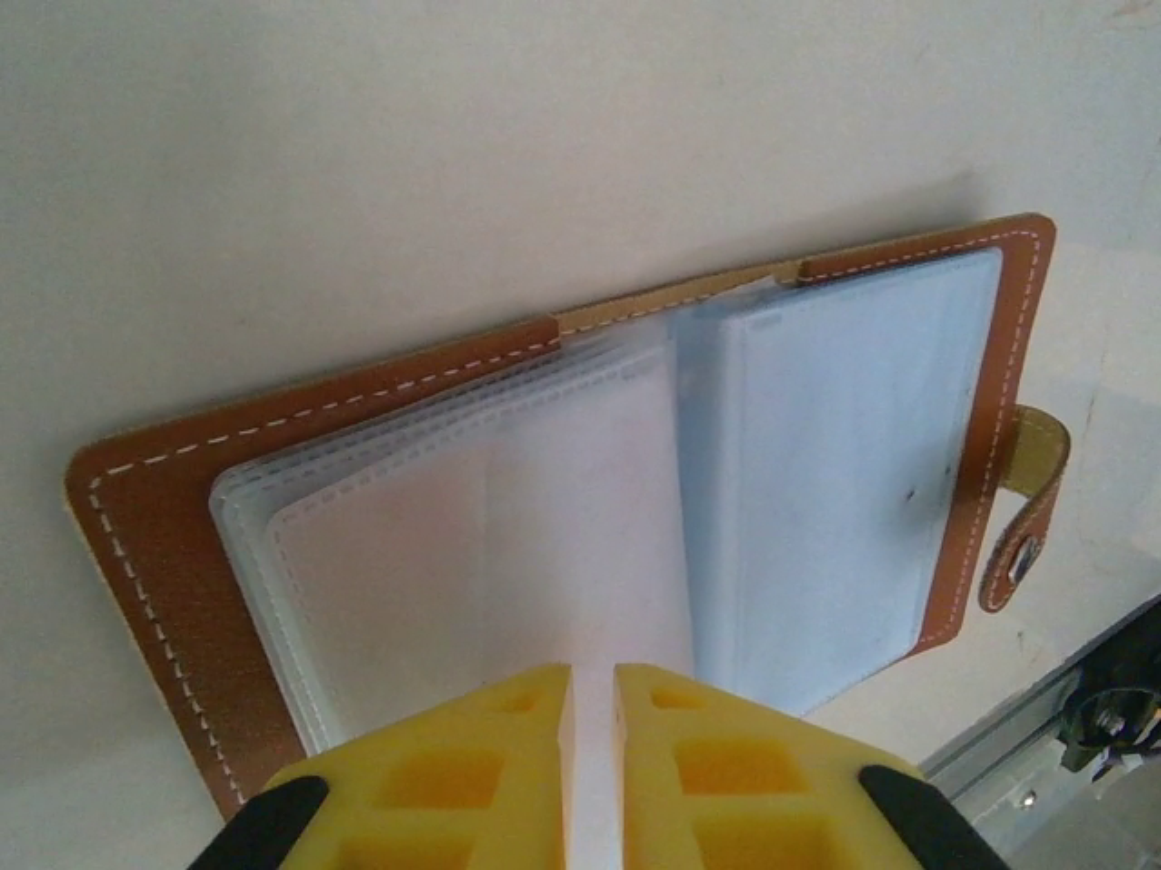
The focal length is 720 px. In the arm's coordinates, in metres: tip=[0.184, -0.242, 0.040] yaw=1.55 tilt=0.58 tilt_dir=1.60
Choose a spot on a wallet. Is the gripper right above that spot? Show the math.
Wallet: at (728, 479)
Spot straight below the gripper: (542, 642)
Error right in the image ≈ 0.034 m
Error up in the image ≈ 0.018 m
Image right, in the arm's axes = (cos(yaw), sin(yaw)) = (cos(1.55), sin(1.55)) = (0.021, 1.000)
Image up, in the arm's axes = (-sin(yaw), cos(yaw)) = (-1.000, 0.021)
Move = error right · image right + error up · image up = 0.034 · (0.021, 1.000) + 0.018 · (-1.000, 0.021) = (-0.017, 0.034) m
Goal = tip + move = (0.184, -0.242) + (-0.017, 0.034) = (0.167, -0.208) m
Length of the move = √((-0.017)² + 0.034²) = 0.038 m
Lined up (within 0.02 m)? 0.038 ≥ 0.02, so no
